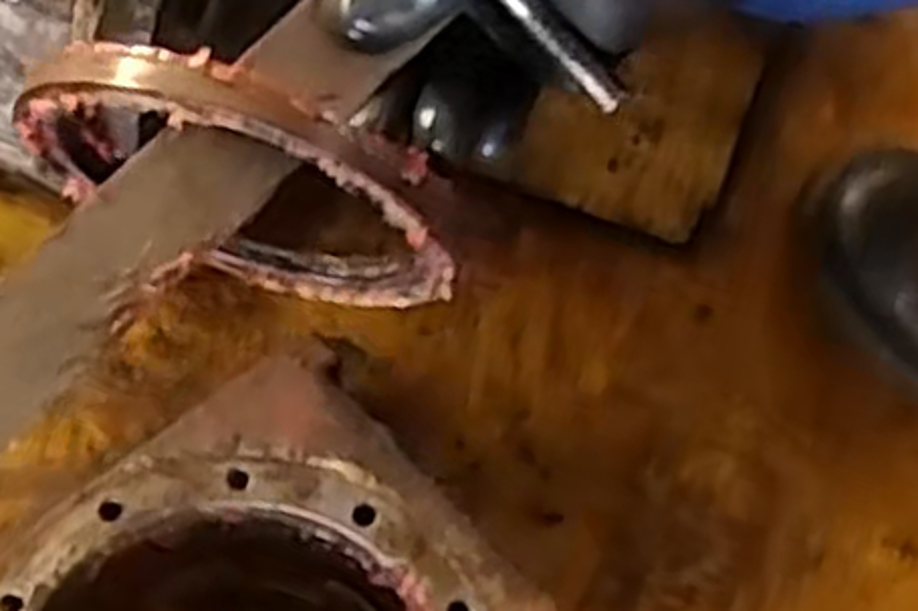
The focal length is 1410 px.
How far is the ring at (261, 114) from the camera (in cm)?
46.6
